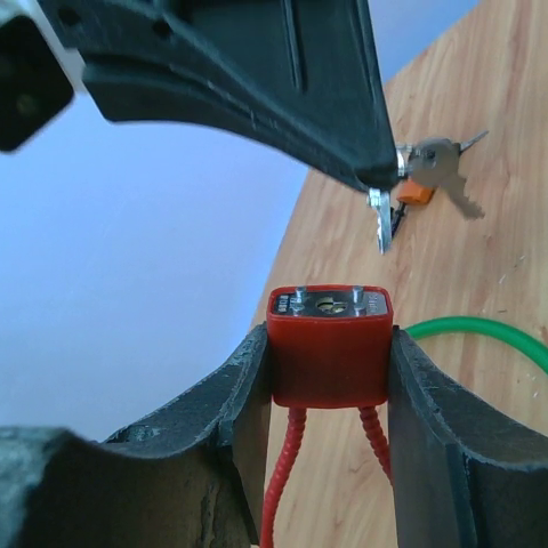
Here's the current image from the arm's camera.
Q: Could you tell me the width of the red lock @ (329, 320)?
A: About 1.2 inches
